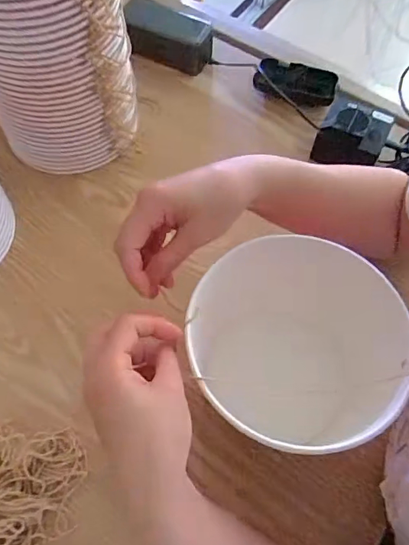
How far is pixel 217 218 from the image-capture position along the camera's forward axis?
34.4 cm

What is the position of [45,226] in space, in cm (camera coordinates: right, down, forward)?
(-18.0, -5.2, 51.4)

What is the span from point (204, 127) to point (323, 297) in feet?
1.004

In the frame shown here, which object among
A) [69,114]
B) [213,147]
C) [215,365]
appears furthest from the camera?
[213,147]

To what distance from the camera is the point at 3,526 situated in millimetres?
346

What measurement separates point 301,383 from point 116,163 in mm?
340

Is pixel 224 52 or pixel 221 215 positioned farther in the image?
pixel 224 52

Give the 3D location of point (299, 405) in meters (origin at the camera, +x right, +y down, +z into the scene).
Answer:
(0.086, 0.121, 0.411)

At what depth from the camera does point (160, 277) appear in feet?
1.150

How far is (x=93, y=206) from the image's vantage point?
53.2cm

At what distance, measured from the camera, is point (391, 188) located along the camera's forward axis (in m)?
0.439

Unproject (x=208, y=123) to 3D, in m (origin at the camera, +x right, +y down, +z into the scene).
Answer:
(0.006, -0.200, 0.609)

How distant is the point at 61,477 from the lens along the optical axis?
0.383 metres

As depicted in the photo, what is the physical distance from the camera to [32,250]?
512 millimetres

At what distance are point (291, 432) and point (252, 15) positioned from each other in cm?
195.3

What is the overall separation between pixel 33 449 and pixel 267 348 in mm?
222

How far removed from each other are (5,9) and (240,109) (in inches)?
11.94

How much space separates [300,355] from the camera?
1.373 feet

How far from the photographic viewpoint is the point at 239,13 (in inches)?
76.53

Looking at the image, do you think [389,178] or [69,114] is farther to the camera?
[69,114]

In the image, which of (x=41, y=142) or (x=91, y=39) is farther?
(x=41, y=142)

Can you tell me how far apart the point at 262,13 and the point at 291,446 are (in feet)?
6.798

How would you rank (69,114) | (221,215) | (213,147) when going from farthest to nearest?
(213,147), (69,114), (221,215)
